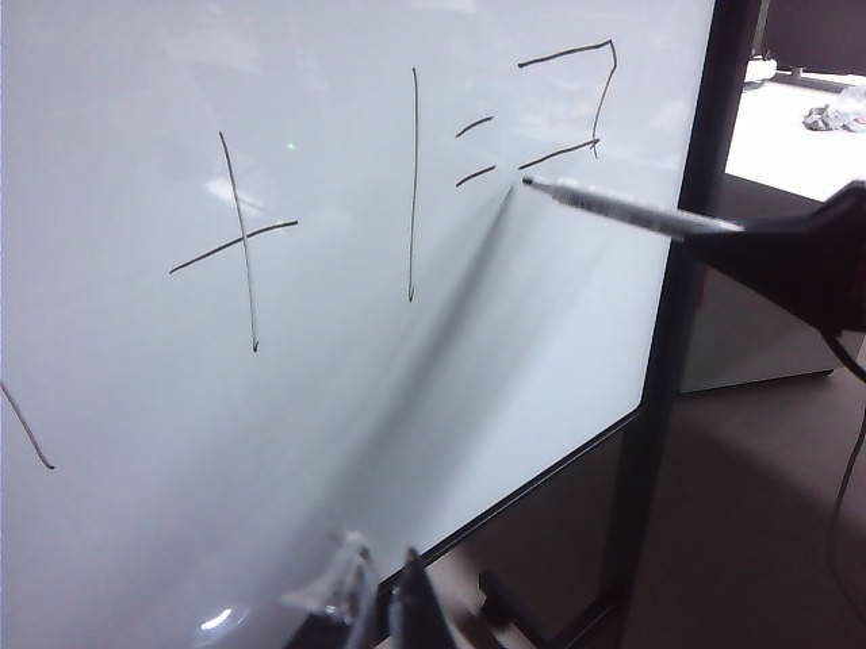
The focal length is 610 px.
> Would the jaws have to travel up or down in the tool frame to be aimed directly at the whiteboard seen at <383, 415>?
down
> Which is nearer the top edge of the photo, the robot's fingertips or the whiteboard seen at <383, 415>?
the whiteboard seen at <383, 415>
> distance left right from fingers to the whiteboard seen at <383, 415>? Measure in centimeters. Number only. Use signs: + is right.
-3.2
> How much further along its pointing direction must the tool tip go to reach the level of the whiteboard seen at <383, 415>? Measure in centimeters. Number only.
24.6
